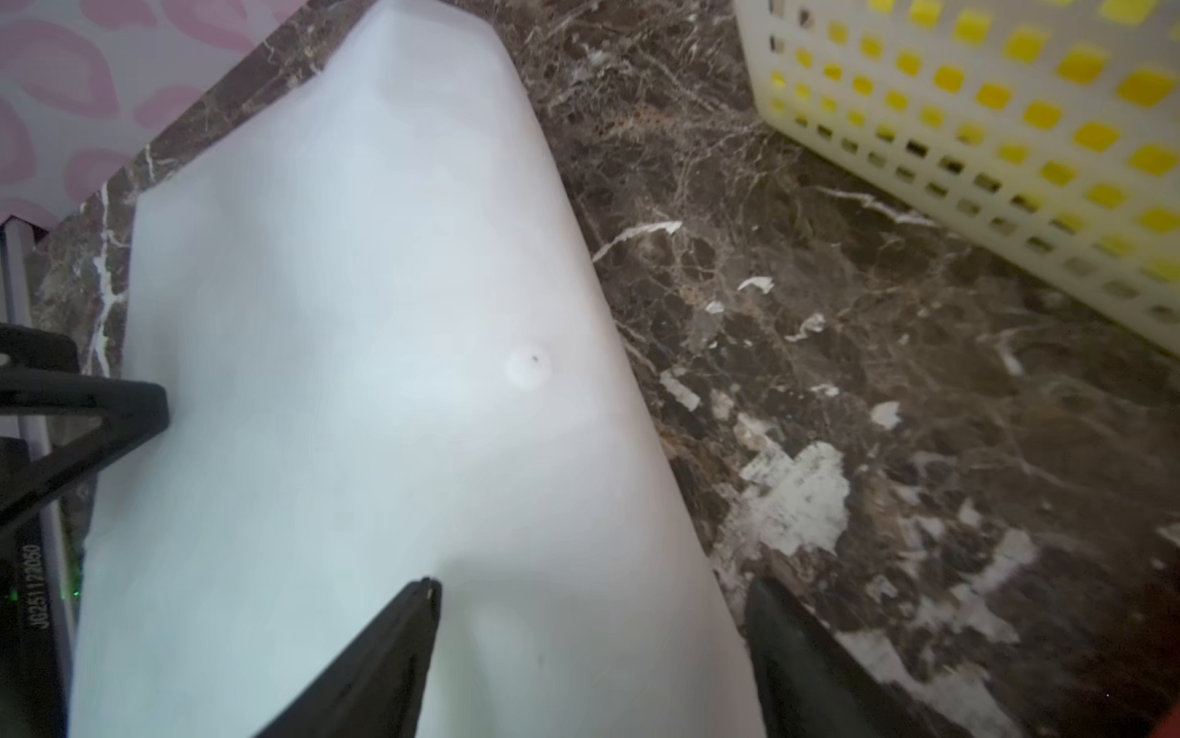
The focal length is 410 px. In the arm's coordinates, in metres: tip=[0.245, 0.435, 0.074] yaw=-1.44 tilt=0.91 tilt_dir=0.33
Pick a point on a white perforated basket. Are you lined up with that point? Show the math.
White perforated basket: pixel (1002, 111)
Where the gripper would land, going straight down: (623, 593)
Gap right in the image ≈ 0.109 m
Gap up in the image ≈ 0.106 m
Image right, in the arm's axes = (cos(yaw), sin(yaw)) = (cos(-1.44), sin(-1.44)) = (0.130, -0.991)
Image up, in the arm's axes = (-sin(yaw), cos(yaw)) = (0.991, 0.130)
Move = gap right × image right + gap up × image up = 0.109 × (0.130, -0.991) + 0.106 × (0.991, 0.130) = (0.119, -0.094) m
Goal = tip + move = (0.245, 0.435) + (0.119, -0.094) = (0.364, 0.341) m
Distance to move = √(0.119² + (-0.094)²) = 0.152 m
Lined up (within 0.02 m)? 0.152 ≥ 0.02, so no
